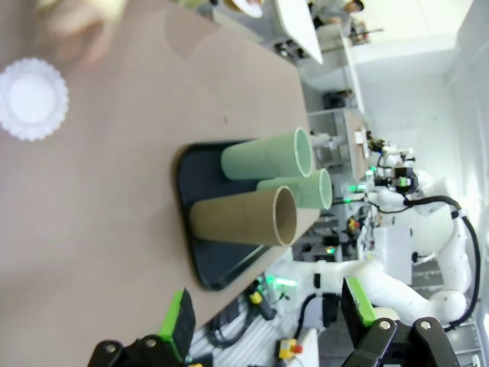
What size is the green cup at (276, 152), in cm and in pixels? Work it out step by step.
Real size: about 17.3 cm
Edges: (222, 156), (312, 151)
Apparent size = sqrt((312 - 222)^2 + (156 - 151)^2) = 90 px
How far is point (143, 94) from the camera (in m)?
0.38
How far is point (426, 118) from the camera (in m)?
4.02
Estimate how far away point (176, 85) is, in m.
0.45
